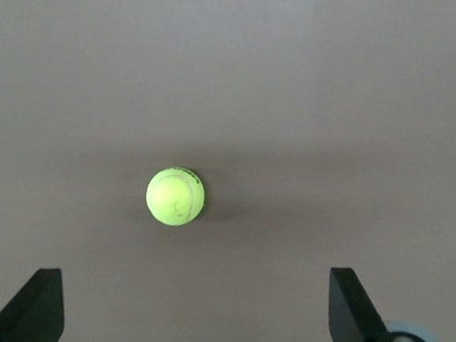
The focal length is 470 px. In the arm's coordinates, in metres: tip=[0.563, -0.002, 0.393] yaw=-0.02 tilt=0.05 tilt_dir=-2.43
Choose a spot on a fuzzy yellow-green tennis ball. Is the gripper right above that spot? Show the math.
Fuzzy yellow-green tennis ball: at (176, 189)
Where the gripper would land: (231, 116)
Error right in the picture ≈ -0.059 m
Error up in the picture ≈ -0.071 m
Picture right, in the arm's axes = (cos(yaw), sin(yaw)) = (cos(-0.02), sin(-0.02)) = (1.000, -0.020)
Picture up, in the arm's axes = (-sin(yaw), cos(yaw)) = (0.020, 1.000)
Move = error right × picture right + error up × picture up = -0.059 × (1.000, -0.020) + (-0.071) × (0.020, 1.000) = (-0.060, -0.070) m
Goal = tip + move = (0.563, -0.002) + (-0.060, -0.070) = (0.503, -0.072) m
Distance to move = √((-0.060)² + (-0.070)²) = 0.092 m
Lined up (within 0.02 m)? 0.092 ≥ 0.02, so no
